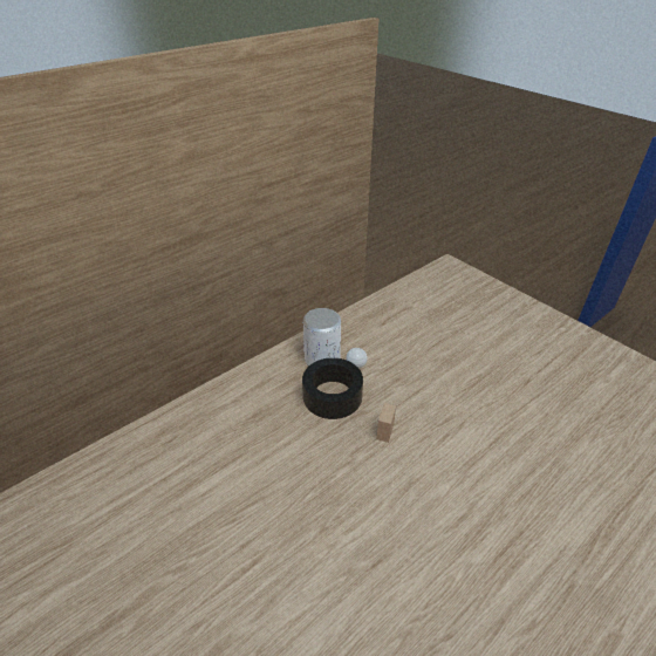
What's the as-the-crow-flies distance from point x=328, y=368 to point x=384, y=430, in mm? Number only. 174
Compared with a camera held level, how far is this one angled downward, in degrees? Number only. 40
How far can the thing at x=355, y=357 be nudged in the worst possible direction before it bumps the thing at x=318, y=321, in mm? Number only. 14
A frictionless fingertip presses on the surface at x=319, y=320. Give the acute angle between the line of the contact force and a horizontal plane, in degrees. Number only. 90
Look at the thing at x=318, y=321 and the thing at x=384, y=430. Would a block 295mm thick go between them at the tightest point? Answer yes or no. No
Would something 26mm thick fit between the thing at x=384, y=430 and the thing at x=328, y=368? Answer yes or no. Yes
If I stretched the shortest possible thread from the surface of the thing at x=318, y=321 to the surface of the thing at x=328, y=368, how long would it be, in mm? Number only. 10
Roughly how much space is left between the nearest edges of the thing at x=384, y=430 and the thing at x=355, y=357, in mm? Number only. 131
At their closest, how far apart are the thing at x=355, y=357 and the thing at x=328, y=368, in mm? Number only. 18
